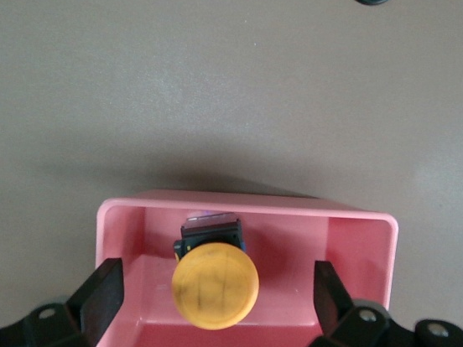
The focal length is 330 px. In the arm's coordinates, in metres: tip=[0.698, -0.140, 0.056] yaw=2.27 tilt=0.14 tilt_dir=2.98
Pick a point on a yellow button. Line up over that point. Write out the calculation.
Yellow button: at (215, 281)
Spot straight below the gripper: (221, 268)
Error right in the image: about -0.004 m
Error up in the image: about 0.003 m
Image right, in the arm's axes = (cos(yaw), sin(yaw)) = (cos(2.27), sin(2.27)) = (-0.644, 0.765)
Image up, in the arm's axes = (-sin(yaw), cos(yaw)) = (-0.765, -0.644)
Move = error right * image right + error up * image up = -0.004 * (-0.644, 0.765) + 0.003 * (-0.765, -0.644) = (0.000, -0.005) m
New position = tip + move = (0.698, -0.140) + (0.000, -0.005) = (0.698, -0.145) m
Length of the move = sqrt(0.000^2 + (-0.005)^2) = 0.005 m
Lined up before moving (within 0.02 m)? 0.005 < 0.02, so yes
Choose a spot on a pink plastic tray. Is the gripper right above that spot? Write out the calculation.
Pink plastic tray: at (289, 232)
Spot straight below the gripper: (221, 268)
Error right in the image: about 0.050 m
Error up in the image: about 0.001 m
Image right, in the arm's axes = (cos(yaw), sin(yaw)) = (cos(2.27), sin(2.27)) = (-0.644, 0.765)
Image up, in the arm's axes = (-sin(yaw), cos(yaw)) = (-0.765, -0.644)
Move = error right * image right + error up * image up = 0.050 * (-0.644, 0.765) + 0.001 * (-0.765, -0.644) = (-0.033, 0.038) m
New position = tip + move = (0.698, -0.140) + (-0.033, 0.038) = (0.665, -0.102) m
Length of the move = sqrt((-0.033)^2 + 0.038^2) = 0.050 m
Lined up (within 0.02 m)? 0.050 >= 0.02, so no
